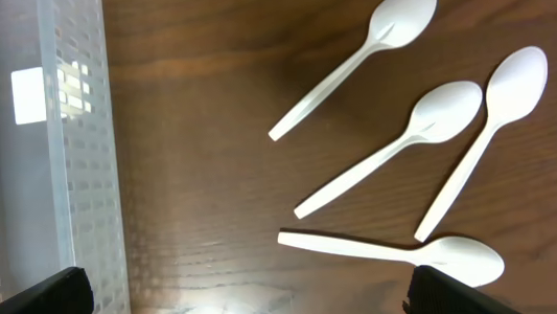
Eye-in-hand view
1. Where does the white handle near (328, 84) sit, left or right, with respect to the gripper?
Right
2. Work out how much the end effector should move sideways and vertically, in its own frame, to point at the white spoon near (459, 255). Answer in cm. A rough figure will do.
Right by 16 cm, down by 9 cm
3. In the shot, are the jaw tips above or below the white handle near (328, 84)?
Below
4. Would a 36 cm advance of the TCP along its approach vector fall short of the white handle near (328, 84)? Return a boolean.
False
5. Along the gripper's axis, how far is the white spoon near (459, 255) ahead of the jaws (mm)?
130 mm
